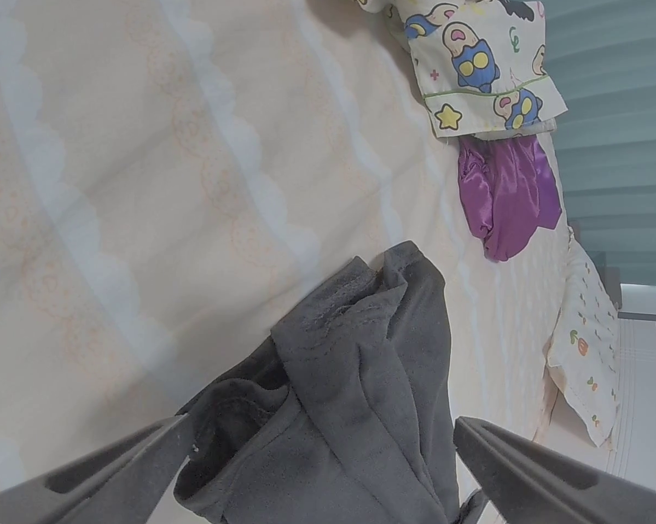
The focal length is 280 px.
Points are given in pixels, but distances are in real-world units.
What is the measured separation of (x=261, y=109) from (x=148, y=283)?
0.315ft

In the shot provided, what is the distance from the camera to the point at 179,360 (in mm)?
102

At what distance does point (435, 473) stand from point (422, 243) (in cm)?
20.6

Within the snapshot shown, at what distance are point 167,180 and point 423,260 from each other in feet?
0.507

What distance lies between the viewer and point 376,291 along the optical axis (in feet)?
0.511

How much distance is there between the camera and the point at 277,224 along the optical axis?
135 millimetres

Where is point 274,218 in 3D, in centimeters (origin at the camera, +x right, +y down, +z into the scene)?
(-2.5, -2.1, 13.4)

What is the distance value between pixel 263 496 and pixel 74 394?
0.289 ft

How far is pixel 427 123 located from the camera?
22.6 cm

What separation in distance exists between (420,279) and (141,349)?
15.4 cm

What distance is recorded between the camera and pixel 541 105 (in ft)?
0.657

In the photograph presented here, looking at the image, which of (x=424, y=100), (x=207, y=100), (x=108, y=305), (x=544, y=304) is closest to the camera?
(x=108, y=305)

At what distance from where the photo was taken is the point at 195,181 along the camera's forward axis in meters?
0.110

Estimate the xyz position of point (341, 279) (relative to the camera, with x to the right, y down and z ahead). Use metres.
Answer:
(0.007, 0.009, 0.149)

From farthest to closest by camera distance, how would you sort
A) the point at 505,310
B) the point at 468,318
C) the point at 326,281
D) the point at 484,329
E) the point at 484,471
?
the point at 505,310 → the point at 484,329 → the point at 468,318 → the point at 326,281 → the point at 484,471

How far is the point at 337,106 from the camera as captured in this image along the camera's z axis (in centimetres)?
16.1

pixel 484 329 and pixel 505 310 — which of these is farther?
pixel 505 310

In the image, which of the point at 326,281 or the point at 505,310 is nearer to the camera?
the point at 326,281

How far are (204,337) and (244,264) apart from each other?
3.6cm

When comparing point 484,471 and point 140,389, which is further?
point 140,389

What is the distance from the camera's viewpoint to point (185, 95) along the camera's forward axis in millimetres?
106

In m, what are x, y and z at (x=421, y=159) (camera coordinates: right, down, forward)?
(0.075, -0.083, 0.217)

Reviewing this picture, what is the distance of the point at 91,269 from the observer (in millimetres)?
83
